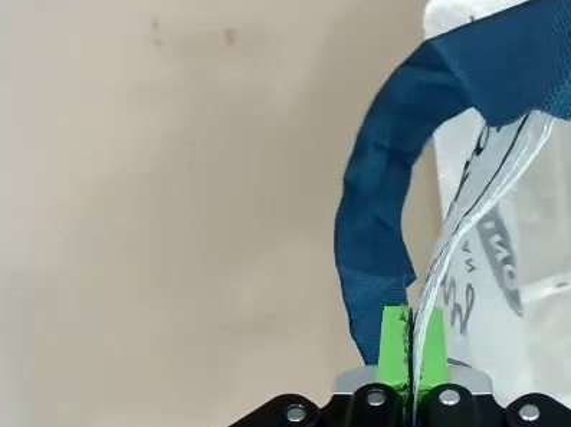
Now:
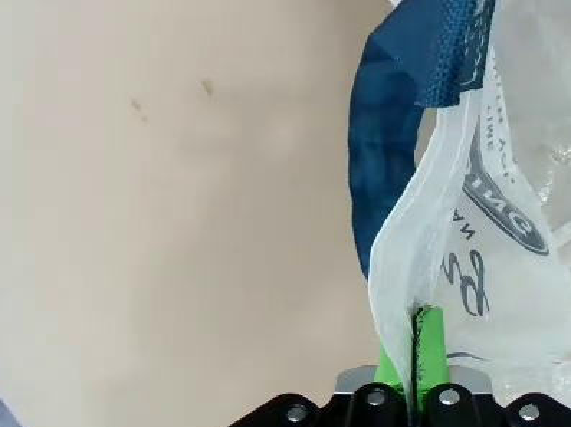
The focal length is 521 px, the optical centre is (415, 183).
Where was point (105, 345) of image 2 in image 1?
[38, 245]
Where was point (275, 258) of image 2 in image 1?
[235, 225]
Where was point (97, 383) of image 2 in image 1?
[14, 278]
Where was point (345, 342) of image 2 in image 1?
[269, 327]
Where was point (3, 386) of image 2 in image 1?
out of view
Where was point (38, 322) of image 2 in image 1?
out of view
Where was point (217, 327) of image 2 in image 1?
[155, 269]
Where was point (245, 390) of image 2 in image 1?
[157, 338]
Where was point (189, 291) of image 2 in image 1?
[141, 224]
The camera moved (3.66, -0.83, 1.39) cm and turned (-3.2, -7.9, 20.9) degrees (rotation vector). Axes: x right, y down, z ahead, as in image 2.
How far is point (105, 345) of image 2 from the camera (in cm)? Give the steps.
In image 1: (38, 245)
Lens distortion: too large to triangulate
Estimated depth: about 35.4 cm
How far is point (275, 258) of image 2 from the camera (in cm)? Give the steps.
In image 1: (235, 225)
Lens distortion: too large to triangulate
Estimated depth: about 36.8 cm
